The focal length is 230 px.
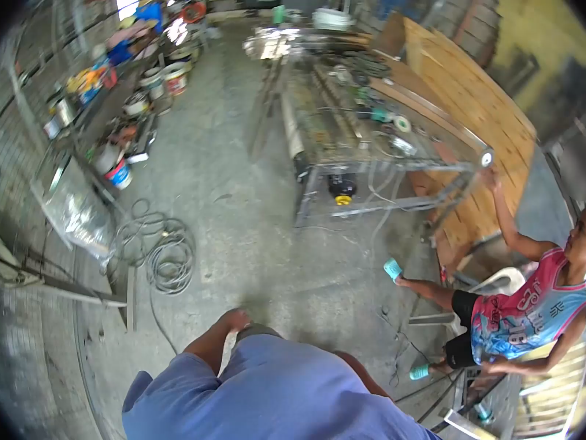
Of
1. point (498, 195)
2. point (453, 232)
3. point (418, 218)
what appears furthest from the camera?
point (418, 218)

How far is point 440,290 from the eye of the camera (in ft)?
3.364

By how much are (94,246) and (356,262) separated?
6.194 ft

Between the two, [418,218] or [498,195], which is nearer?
[498,195]

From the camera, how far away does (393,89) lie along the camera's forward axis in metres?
1.183

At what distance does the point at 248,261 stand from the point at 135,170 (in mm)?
1268

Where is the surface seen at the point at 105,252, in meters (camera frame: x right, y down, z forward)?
(-1.308, 0.214, 1.152)

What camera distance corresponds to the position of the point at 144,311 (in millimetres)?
1124

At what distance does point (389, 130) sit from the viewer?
996 millimetres

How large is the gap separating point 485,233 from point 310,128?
149.5 centimetres

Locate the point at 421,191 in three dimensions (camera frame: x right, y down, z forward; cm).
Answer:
(117.1, -26.5, 181.3)

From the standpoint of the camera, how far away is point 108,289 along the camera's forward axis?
110.6 cm

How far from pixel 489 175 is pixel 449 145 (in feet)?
1.459

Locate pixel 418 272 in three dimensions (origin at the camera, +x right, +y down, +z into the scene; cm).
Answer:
(94.8, 39.6, 149.1)

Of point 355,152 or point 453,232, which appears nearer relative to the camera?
point 355,152

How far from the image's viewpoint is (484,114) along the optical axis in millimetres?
1209

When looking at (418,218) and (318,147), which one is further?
(418,218)

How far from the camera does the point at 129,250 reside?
51.22 inches

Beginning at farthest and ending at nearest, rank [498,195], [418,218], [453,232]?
[418,218]
[453,232]
[498,195]

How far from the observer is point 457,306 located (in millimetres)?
868

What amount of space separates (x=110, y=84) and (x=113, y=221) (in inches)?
38.93

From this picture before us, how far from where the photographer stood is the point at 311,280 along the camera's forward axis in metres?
1.414

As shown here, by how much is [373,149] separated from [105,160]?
1.748m
